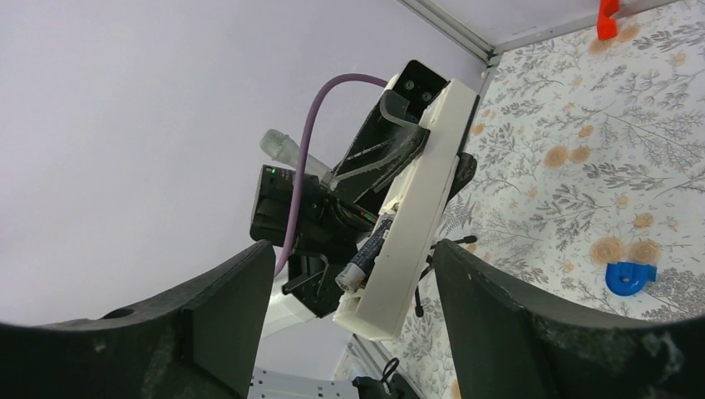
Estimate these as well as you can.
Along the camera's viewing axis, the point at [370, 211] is 245 millimetres out.
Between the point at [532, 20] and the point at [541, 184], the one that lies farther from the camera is the point at [532, 20].
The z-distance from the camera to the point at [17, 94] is 590 millimetres.
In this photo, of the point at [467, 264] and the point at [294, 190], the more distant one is the point at [294, 190].
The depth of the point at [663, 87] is 471 millimetres.
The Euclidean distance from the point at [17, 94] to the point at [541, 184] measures 875 millimetres.
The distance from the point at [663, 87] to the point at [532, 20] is 326 millimetres.
